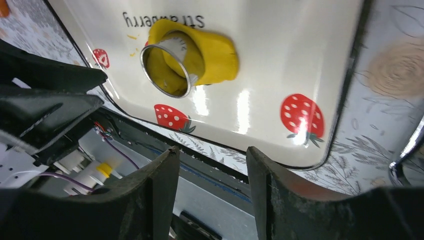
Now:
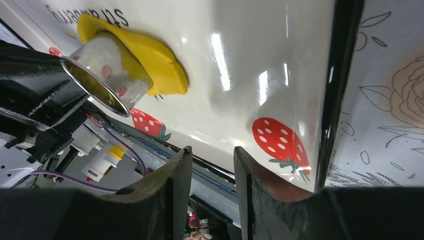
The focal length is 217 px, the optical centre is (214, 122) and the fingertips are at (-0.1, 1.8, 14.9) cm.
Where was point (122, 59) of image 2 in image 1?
[186, 54]
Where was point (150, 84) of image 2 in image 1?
[201, 76]
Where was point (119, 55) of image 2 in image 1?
[185, 50]
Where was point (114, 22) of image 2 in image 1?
[190, 25]
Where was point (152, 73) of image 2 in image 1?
[209, 64]
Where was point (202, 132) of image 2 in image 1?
[230, 120]
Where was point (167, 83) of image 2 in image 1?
[221, 71]
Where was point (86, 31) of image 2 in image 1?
[157, 32]
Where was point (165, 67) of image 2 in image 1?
[226, 57]
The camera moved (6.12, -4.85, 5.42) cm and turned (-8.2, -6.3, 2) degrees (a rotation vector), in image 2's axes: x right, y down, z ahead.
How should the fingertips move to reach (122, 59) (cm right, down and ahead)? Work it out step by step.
Same point in image 1: (186, 54)
Lens distortion: small
With the camera's turn undone = (186, 54) rotated by (8.2, 6.3, -2) degrees = (206, 19)
Parallax in x = 206 - 122 = 84 px
Pixels from centre = 206 - 214 = -8 px
Depth = (focal length * move right - pixels from centre * move ahead) / parallax = (217 * 6.12 - (-8) * 5.42) / 84 = (1328.04 - (-43.36)) / 84 = 1371.4 / 84 = 16.3 cm
Right of the camera = (x - centre x) * depth / focal length = (122 - 214) * 16.3 / 217 = -6.9 cm
Down from the camera = (y - centre y) * depth / focal length = (59 - 122) * 16.3 / 217 = -4.7 cm
Offset = (right, down, depth) - fingertips = (-6.9, -4.7, 16.3) - (-0.1, 1.8, 14.9) = (-6.8, -6.5, 1.4) cm
Is that point where the fingertips would close? no
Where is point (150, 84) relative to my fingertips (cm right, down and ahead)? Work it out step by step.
Same point in image 1: (201, 76)
Lens distortion: small
With the camera's turn undone = (201, 76) rotated by (8.2, 6.3, -2) degrees = (223, 42)
Parallax in x = 223 - 150 = 73 px
Pixels from centre = 223 - 214 = 9 px
Depth = (focal length * move right - pixels from centre * move ahead) / parallax = (217 * 6.12 - 9 * 5.42) / 73 = (1328.04 - 48.78) / 73 = 1279.26 / 73 = 17.5 cm
Right of the camera = (x - centre x) * depth / focal length = (150 - 214) * 17.5 / 217 = -5.2 cm
Down from the camera = (y - centre y) * depth / focal length = (84 - 122) * 17.5 / 217 = -3.1 cm
Offset = (right, down, depth) - fingertips = (-5.2, -3.1, 17.5) - (-0.1, 1.8, 14.9) = (-5.1, -4.9, 2.6) cm
Is that point where the fingertips would close? no
